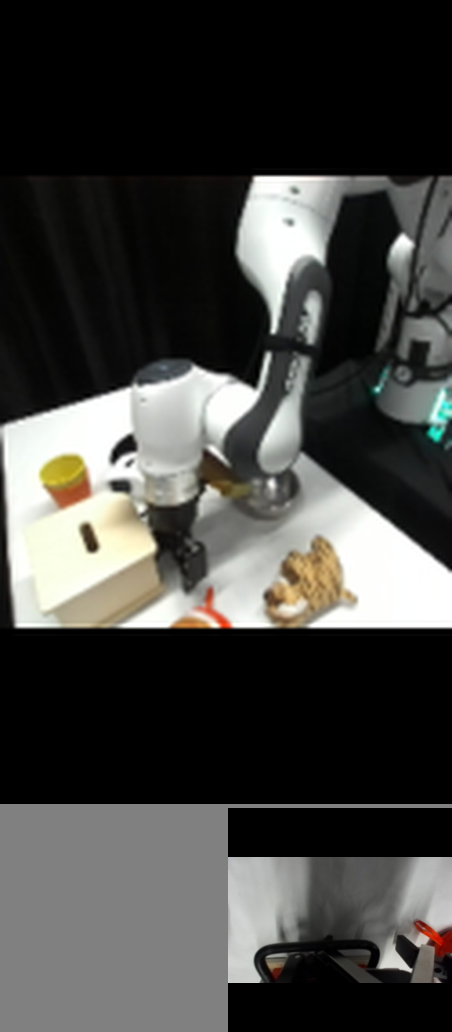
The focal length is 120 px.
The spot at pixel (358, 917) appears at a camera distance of 14.4 centimetres.
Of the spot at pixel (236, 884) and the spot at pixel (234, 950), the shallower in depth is the spot at pixel (236, 884).
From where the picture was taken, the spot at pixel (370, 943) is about 10.8 centimetres away.
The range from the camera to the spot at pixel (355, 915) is 14.3 centimetres.
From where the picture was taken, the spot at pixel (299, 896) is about 12.6 centimetres away.
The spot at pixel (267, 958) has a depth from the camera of 15.5 centimetres.
